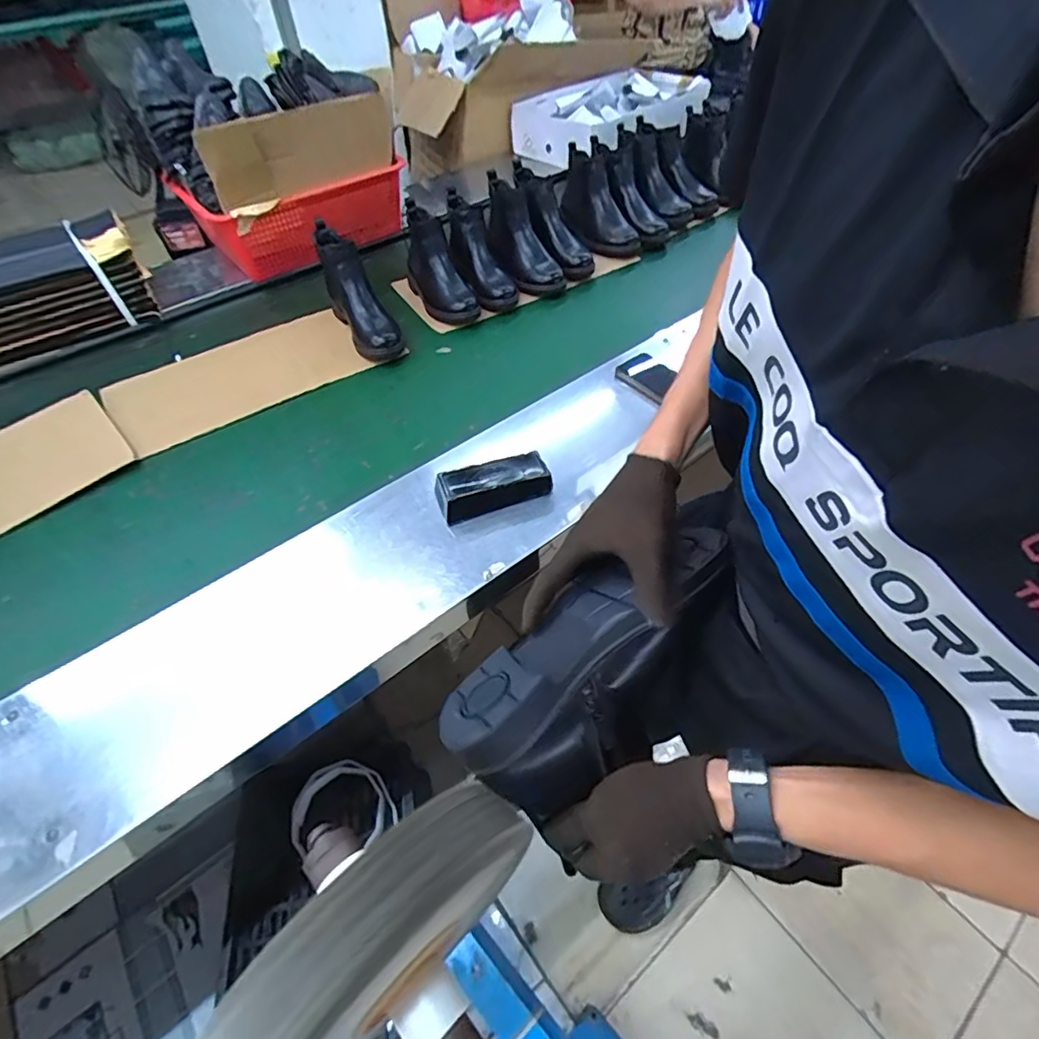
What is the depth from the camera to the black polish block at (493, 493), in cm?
76.3
